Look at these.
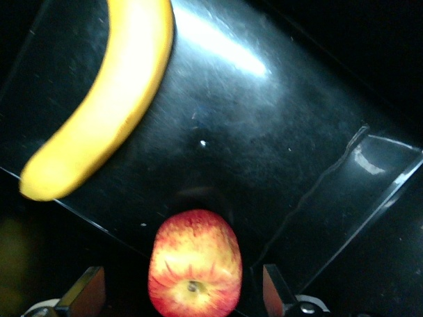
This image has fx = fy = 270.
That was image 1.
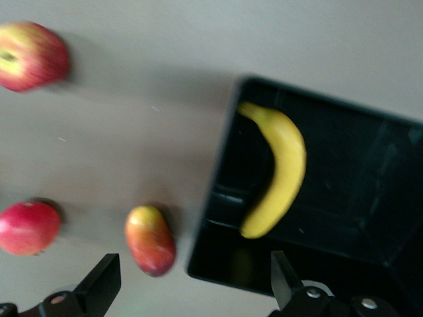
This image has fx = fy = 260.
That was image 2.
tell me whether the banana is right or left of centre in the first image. left
